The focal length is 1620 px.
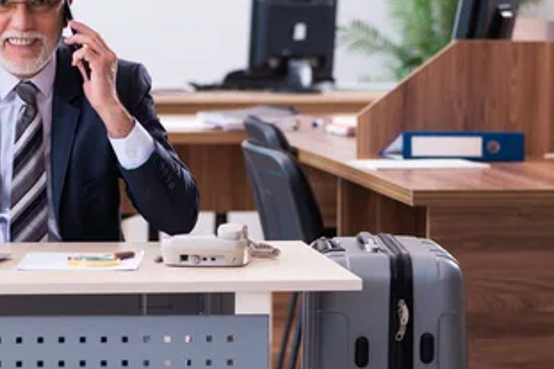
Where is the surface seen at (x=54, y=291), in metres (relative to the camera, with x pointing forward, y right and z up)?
(2.69, -0.37, -0.18)

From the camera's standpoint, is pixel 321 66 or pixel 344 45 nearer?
pixel 321 66

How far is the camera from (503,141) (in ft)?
15.9

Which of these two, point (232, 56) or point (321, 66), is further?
point (232, 56)

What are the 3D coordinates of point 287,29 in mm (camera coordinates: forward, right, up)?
(7721, 52, 741)

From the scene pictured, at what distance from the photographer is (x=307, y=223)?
4.43 metres

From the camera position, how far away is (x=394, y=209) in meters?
4.87

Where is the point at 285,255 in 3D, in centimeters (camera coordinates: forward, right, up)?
(303, 2, -13)

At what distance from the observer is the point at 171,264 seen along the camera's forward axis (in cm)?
288

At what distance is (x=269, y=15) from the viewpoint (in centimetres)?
769

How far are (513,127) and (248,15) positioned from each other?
462 cm

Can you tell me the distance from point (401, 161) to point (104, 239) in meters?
1.43

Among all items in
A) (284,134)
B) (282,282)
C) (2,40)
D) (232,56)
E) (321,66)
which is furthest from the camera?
(232,56)

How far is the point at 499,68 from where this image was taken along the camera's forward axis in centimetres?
496

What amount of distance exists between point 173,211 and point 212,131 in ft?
7.62

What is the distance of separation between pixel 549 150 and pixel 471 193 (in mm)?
994

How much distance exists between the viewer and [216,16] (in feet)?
31.0

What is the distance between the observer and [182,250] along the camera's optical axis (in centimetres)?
287

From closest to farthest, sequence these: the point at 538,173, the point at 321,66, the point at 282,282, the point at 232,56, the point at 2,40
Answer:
the point at 282,282
the point at 2,40
the point at 538,173
the point at 321,66
the point at 232,56

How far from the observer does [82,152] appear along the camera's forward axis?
3.44 meters

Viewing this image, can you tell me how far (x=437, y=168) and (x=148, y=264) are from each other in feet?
5.91

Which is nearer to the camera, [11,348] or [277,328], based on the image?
[11,348]

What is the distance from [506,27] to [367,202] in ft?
2.55
